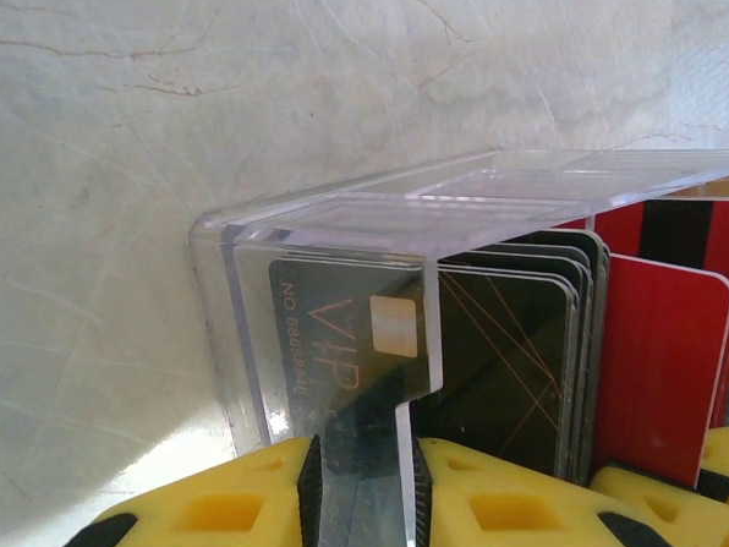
The estimated depth of the spot at pixel <165, 296> from the camera is nine centimetres.
Weighing the spot at pixel <447, 476> against the spot at pixel <244, 124> for camera distance, the nearer is the spot at pixel <447, 476>.
The spot at pixel <229, 397> lies at roughly ten centimetres from the camera.
Measured from the camera, the spot at pixel <607, 97> is eighteen centimetres away.
The estimated depth of the spot at pixel <382, 506> from the camera is nine centimetres.
A straight line from the spot at pixel <447, 476> to the spot at pixel <229, 397> would be five centimetres long.
Relative to the camera, the spot at pixel <494, 346> sits at a depth of eight centimetres.
The distance from the spot at pixel <382, 506> to the spot at pixel <244, 124> is eight centimetres.
